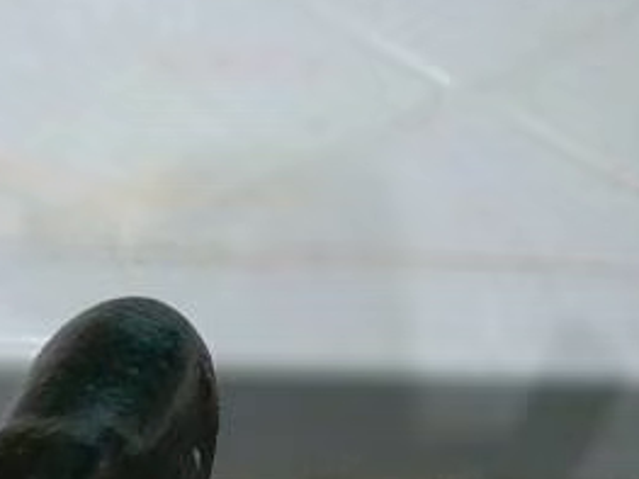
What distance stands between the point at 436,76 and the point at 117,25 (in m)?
0.09

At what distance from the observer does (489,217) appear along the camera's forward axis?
24.5 centimetres

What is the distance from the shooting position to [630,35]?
327 millimetres

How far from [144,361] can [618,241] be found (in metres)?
0.18

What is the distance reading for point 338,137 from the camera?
0.26 metres

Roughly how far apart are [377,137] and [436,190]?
0.078 ft

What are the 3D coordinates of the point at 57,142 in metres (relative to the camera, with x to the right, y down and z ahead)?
(-0.060, -0.022, 0.243)

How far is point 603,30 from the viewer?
12.88 inches

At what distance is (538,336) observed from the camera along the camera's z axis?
215 mm

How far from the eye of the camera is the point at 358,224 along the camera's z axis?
0.24 m

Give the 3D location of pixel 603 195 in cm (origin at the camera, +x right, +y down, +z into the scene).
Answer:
(7.5, -1.2, 25.8)

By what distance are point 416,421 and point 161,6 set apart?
15.1 centimetres

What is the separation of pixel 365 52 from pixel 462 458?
13.3 centimetres

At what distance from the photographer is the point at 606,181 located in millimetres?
263

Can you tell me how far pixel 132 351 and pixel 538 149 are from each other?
198 millimetres

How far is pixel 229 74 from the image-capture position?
0.28 meters

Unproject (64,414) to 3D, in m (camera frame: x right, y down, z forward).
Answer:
(-0.020, 0.014, 0.079)

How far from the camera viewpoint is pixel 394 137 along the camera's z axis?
265 mm
